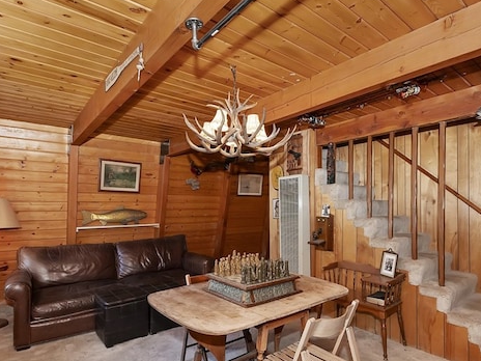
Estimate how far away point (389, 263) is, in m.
3.078
